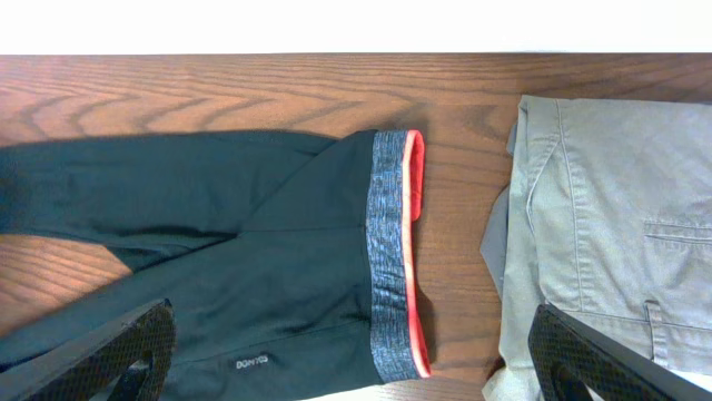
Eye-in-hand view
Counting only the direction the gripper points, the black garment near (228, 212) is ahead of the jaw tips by 31 centimeters.
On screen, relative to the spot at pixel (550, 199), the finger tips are lower.
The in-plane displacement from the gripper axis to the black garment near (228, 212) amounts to 15 centimeters left and 12 centimeters down.
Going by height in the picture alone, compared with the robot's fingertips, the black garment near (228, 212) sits higher.
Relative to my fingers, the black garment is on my left.
